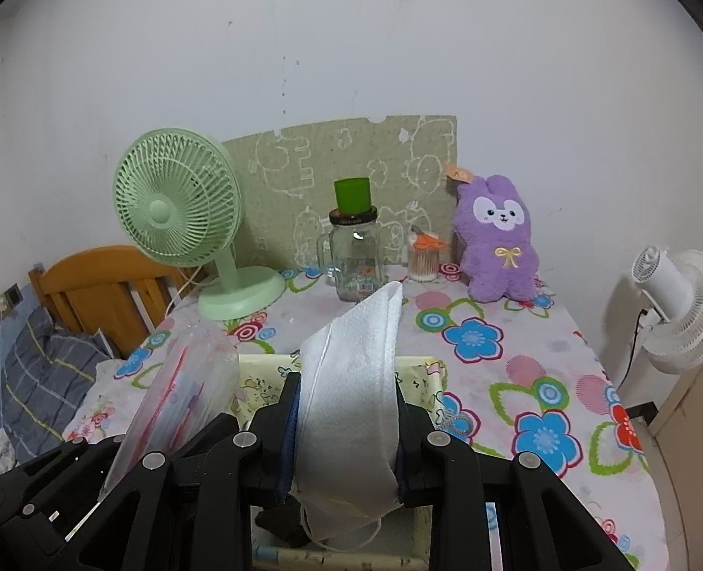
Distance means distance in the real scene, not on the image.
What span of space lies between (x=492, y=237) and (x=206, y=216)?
41.0 cm

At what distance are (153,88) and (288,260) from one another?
1.673 ft

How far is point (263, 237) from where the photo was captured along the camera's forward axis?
59.8 cm

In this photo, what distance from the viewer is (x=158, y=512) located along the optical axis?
1.65 inches

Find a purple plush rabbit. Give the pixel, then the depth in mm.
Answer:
(498, 247), 419 mm

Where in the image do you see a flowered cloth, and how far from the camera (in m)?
(515,362), 0.320 m

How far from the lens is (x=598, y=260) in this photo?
20.49 inches

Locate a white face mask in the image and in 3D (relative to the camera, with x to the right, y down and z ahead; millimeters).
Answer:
(358,387), at (2, 29, 84)

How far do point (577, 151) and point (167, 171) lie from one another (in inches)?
27.45

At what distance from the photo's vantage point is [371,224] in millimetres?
430

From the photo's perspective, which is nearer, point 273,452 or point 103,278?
point 273,452

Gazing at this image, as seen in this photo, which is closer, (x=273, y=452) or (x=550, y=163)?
(x=273, y=452)

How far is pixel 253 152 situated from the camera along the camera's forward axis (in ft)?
1.69

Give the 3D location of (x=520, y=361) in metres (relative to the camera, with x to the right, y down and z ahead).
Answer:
(0.207, 0.089, 0.319)

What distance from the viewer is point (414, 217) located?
0.55 meters

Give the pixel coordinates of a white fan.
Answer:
[682, 303]

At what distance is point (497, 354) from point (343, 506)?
0.32m

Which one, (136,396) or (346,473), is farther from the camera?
(136,396)

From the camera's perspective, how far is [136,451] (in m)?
0.08

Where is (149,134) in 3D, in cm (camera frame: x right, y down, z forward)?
(-26.4, -20.7, 29.9)

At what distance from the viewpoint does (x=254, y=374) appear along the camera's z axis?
235 millimetres
